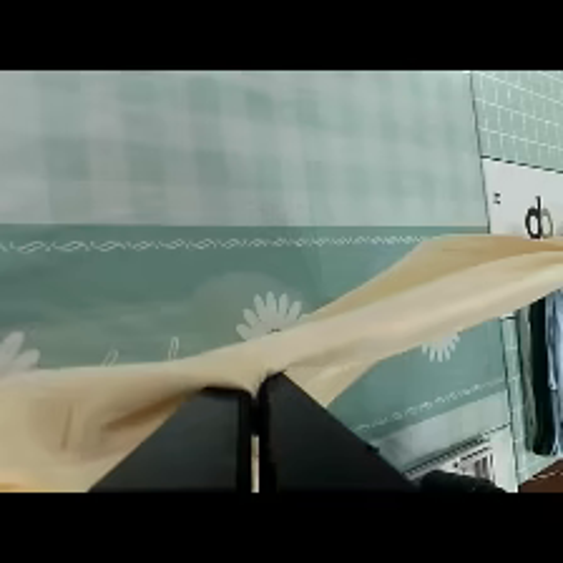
Along the camera's viewing axis, pixel (370, 187) is 0.78 m out.
The range from the camera to pixel (448, 202) is 0.89 m.
A string stretched from pixel (448, 202) to pixel (541, 229) would measure 0.29 m.
The z-distance from the camera to pixel (541, 229) is 1.08 m.
The camera sees pixel (531, 388) at a depth of 1.00 m.
The camera sees pixel (521, 330) at a depth of 0.99 m.
